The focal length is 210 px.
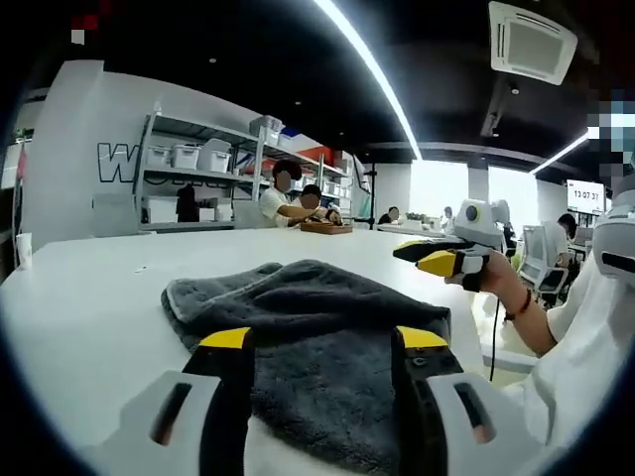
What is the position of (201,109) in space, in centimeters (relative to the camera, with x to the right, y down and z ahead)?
(-170.0, -181.9, 222.0)

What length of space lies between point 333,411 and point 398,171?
6.410m

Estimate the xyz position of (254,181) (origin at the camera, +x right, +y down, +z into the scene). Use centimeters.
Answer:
(-83.3, -69.0, 246.7)

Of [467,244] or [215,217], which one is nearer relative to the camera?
[467,244]

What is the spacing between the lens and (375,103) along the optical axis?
300.5 cm

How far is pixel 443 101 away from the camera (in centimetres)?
251.8

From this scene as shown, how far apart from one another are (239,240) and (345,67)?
264.6 cm

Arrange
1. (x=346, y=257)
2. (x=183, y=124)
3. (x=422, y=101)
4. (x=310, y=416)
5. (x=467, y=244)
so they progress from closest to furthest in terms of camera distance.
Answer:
(x=310, y=416), (x=467, y=244), (x=346, y=257), (x=183, y=124), (x=422, y=101)

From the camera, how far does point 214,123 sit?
8.035 ft

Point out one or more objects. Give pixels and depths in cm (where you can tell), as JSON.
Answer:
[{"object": "broad white bench", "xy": [88, 298]}, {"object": "grey towel", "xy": [317, 328], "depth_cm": 20.0}]

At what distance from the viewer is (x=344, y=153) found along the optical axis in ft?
17.220

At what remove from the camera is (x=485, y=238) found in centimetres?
23.4

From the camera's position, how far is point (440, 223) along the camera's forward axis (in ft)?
11.318

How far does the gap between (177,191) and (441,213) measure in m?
5.935

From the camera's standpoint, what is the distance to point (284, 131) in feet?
12.334

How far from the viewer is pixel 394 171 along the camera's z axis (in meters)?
5.782

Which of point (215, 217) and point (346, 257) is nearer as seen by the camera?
point (346, 257)

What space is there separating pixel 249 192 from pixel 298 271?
10.643ft
